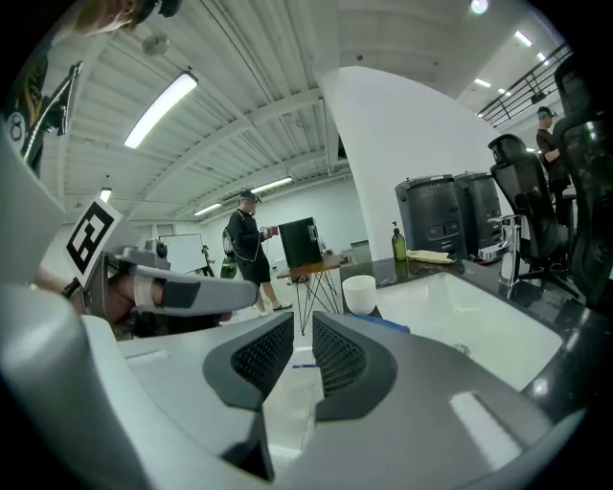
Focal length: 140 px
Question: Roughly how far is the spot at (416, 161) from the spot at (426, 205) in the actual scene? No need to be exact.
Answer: about 2 feet

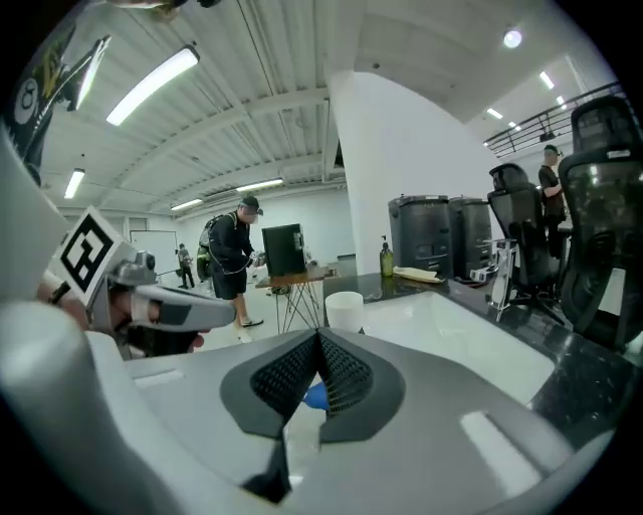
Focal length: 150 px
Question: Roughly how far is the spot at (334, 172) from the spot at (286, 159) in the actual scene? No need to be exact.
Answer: about 4 feet

